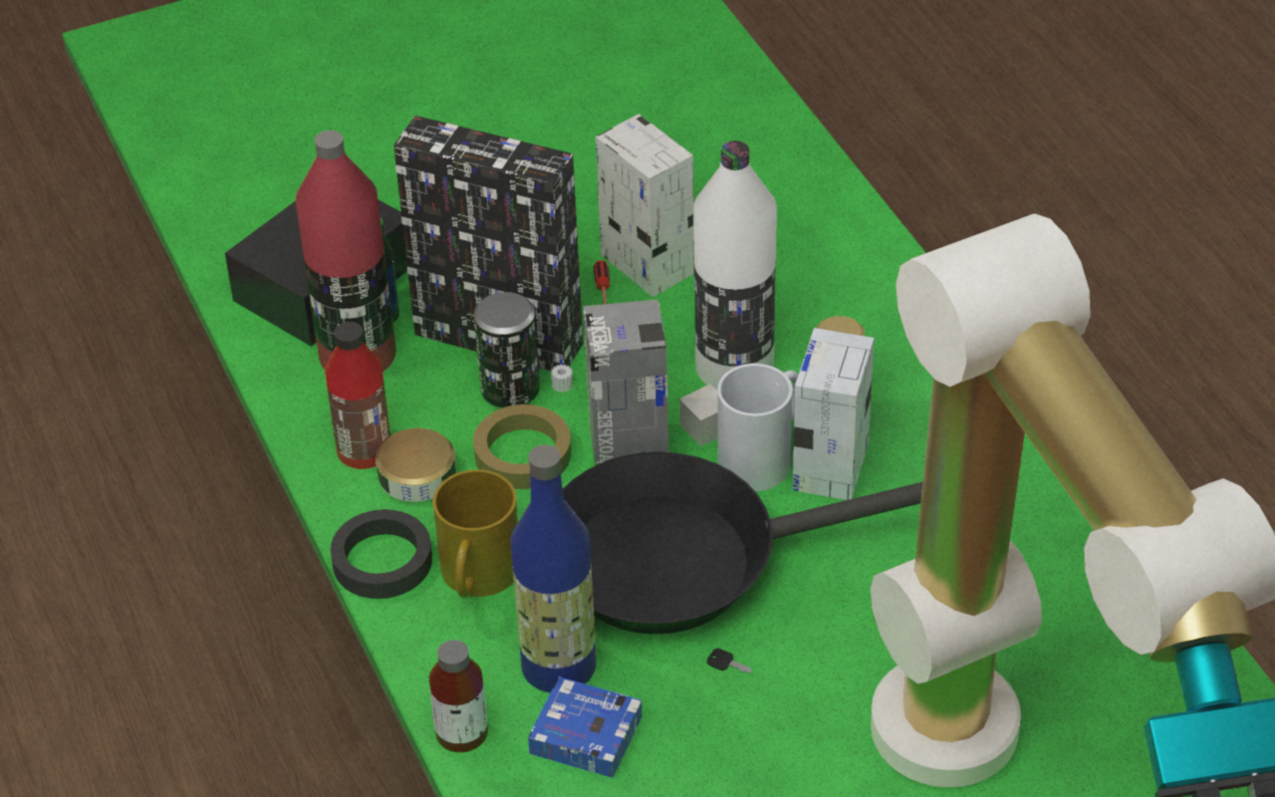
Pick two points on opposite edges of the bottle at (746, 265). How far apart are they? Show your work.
Physical span ≈ 8.6 cm
Endpoints: (694, 265), (775, 265)
Span in pixels = 775 − 694 = 81 px
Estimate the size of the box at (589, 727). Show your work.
Physical span ≈ 9.3 cm
Endpoints: (540, 713), (630, 739)
Span in pixels = √((630 − 540)² + (739 − 713)²) = 94 px
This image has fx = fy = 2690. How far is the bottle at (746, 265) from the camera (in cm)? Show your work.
Depth = focal length × physical span ÷ span in pixels = 2690 × 8.6 ÷ 81 = 285.6 cm
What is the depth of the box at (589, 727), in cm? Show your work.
Depth = focal length × physical span ÷ span in pixels = 2690 × 9.3 ÷ 94 = 266.1 cm
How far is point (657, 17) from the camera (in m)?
3.48
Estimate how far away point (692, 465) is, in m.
2.85
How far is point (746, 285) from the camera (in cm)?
287.5
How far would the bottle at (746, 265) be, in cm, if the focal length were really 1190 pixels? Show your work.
Depth = focal length × physical span ÷ span in pixels = 1190 × 8.6 ÷ 81 = 126.3 cm
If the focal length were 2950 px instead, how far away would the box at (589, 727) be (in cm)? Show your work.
Depth = focal length × physical span ÷ span in pixels = 2950 × 9.3 ÷ 94 = 291.9 cm
